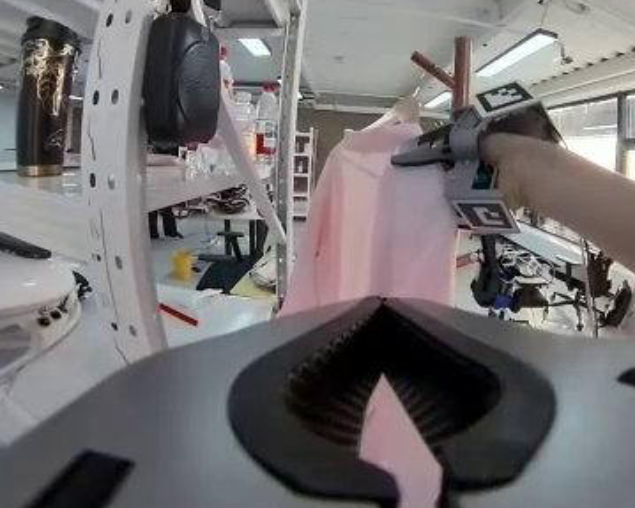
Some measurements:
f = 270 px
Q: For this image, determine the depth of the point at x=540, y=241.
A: It's roughly 335.8 cm from the lens.
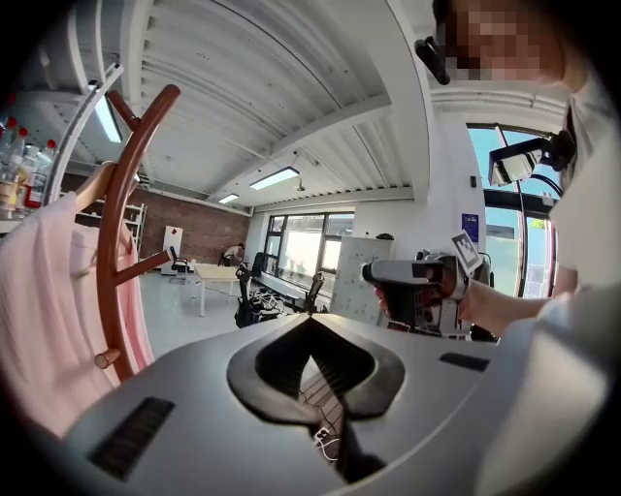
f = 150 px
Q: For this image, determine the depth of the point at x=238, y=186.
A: It's roughly 363.4 cm from the lens.
